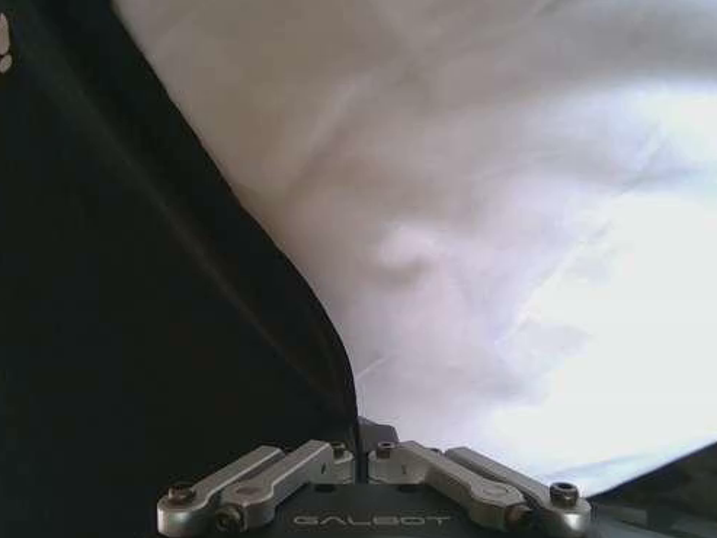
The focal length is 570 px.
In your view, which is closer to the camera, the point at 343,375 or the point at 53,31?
the point at 343,375

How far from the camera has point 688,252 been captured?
22.9 centimetres

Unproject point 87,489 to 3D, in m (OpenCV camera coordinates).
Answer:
(-0.141, 0.115, 0.281)

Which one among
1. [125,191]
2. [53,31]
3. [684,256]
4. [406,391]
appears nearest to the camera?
[684,256]

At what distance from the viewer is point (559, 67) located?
23.9 cm

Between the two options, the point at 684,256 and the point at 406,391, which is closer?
the point at 684,256

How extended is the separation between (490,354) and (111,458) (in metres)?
0.196

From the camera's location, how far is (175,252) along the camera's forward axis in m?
0.282

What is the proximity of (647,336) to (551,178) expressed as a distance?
7.6 cm

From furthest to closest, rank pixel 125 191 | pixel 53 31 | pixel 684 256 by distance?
pixel 53 31 > pixel 125 191 > pixel 684 256

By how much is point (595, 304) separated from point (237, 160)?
7.10 inches

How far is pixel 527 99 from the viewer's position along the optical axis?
0.791 feet

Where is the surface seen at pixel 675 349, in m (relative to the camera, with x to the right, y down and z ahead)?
(0.132, 0.034, 0.243)

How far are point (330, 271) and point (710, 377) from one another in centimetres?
16.8

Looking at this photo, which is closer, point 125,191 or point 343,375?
point 343,375

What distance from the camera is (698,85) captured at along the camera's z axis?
0.736 feet

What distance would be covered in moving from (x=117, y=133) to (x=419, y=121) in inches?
6.93

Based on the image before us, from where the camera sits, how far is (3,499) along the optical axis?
0.302 m

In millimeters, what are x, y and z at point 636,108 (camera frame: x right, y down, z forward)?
(108, -62, 231)

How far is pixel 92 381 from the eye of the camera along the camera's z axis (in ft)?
0.959

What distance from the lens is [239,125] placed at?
0.292 meters

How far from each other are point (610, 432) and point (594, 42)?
0.540 ft

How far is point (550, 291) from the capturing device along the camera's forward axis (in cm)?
24.3
